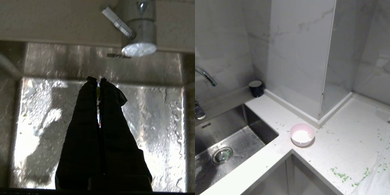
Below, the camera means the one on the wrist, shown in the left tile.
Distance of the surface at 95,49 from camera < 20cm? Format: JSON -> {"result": false}
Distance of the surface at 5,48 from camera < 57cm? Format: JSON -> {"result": true}
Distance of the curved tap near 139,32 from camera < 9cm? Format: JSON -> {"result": false}
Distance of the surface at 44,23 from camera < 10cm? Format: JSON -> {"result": false}
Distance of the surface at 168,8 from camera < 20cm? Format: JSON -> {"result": false}
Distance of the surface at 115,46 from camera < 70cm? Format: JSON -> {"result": true}
